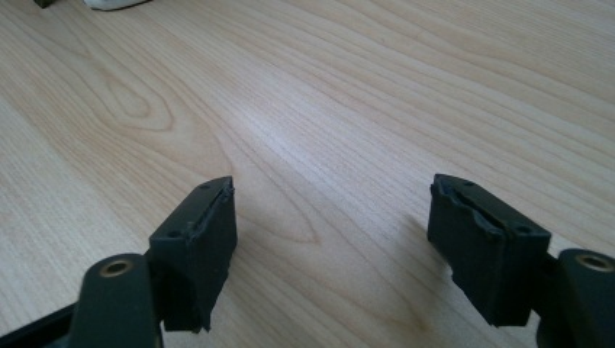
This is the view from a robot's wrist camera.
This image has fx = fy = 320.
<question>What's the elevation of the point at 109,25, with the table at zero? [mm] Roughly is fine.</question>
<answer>0</answer>
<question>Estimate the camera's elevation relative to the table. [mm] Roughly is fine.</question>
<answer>102</answer>
